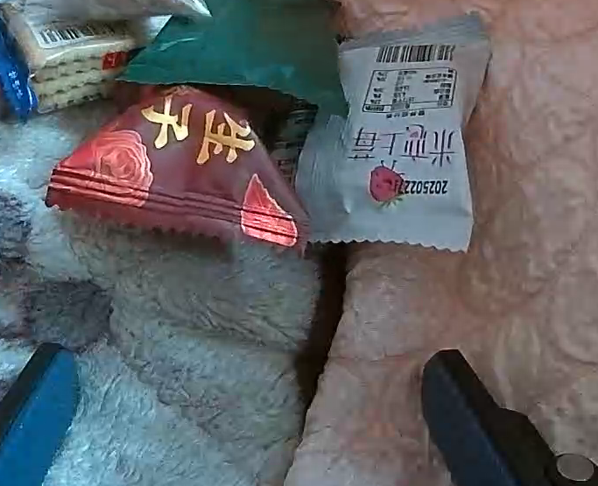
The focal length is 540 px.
Roughly how much farther back than the spot at pixel (167,292) is the spot at pixel (449,19)? A rough figure will do.

3 centimetres.

Could you check if the spot at pixel (436,225) is closer to the camera than 5 centimetres?

No.

I want the one farther from the camera, the spot at pixel (276,33) or the spot at pixel (47,375).

The spot at pixel (276,33).

From the camera, how far is the spot at pixel (327,296)? A rough figure will do.

13 centimetres.

